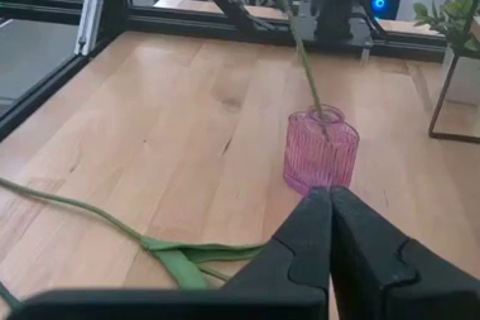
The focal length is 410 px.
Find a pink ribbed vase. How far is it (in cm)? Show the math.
Pixel: (320, 157)
Opposite edges: (285, 146), (355, 154)
Size in pixels = sqrt((355 - 285)**2 + (154 - 146)**2) = 70 px
Real size ~ 6.4 cm
Depth = focal length * real size / size in pixels = 410 * 6.4 / 70 = 37.5 cm
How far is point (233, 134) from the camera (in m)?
0.456
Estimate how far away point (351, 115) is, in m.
0.510
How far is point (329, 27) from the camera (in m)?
0.658
